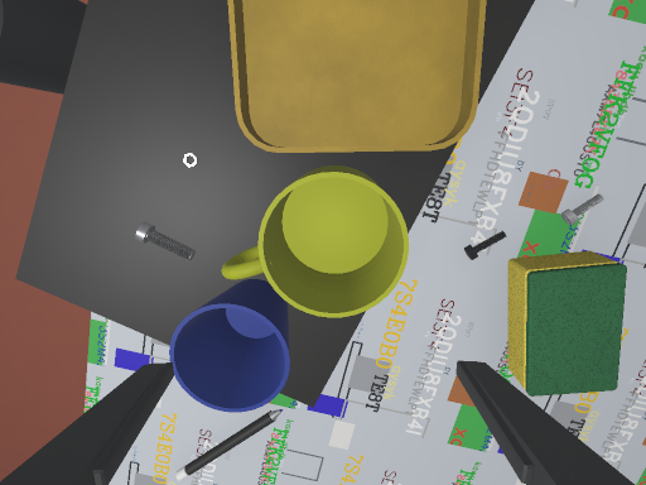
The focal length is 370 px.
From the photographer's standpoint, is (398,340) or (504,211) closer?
(504,211)

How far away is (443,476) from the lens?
1.146 ft

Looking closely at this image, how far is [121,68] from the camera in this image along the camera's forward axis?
0.890 feet

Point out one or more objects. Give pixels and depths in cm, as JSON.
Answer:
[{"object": "bolt", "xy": [483, 245], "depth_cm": 28.5}, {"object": "sponge", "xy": [565, 322], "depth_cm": 26.6}, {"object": "tray", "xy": [356, 72], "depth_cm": 26.2}, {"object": "cup", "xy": [234, 349], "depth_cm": 29.8}, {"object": "nut", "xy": [187, 162], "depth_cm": 28.2}, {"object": "mug", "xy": [328, 244], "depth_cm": 29.3}]

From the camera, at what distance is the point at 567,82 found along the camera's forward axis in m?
0.26

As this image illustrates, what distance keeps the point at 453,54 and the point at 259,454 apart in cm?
37.5

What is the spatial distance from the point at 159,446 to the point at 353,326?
0.23 metres

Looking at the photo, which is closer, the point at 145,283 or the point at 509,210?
the point at 509,210

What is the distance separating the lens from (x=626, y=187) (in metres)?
0.28

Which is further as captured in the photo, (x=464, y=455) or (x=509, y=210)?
(x=464, y=455)

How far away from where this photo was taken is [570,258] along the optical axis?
0.28m

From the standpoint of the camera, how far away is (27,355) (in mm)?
1178

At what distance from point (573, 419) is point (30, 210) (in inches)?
51.35

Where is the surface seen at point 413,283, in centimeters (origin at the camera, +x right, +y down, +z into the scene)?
(7.4, 3.3, 30.4)

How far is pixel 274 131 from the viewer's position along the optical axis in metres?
0.27

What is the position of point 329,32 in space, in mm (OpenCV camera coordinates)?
(5, -145, 256)

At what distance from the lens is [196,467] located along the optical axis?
34.8cm

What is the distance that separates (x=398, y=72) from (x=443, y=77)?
0.03 metres
